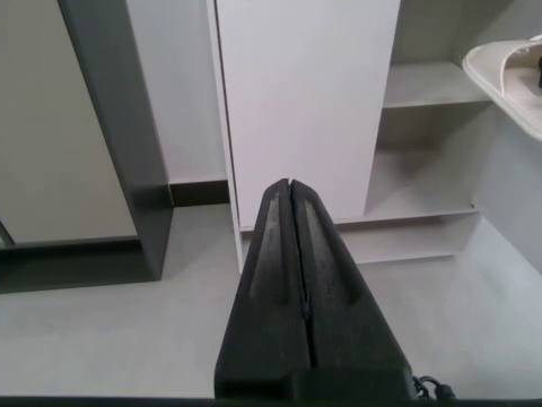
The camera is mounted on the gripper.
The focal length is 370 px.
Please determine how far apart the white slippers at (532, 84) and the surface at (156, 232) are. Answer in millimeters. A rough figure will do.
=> approx. 634 mm
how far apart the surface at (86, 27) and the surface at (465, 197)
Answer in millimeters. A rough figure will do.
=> approx. 691 mm
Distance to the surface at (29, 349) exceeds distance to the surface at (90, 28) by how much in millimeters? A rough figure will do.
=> approx. 144 mm
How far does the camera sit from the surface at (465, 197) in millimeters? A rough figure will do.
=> approx. 710 mm
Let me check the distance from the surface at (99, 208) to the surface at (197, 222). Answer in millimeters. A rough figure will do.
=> approx. 282 mm
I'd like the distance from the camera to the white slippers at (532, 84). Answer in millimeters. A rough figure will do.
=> approx. 370 mm
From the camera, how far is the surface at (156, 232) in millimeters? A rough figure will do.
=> approx. 732 mm
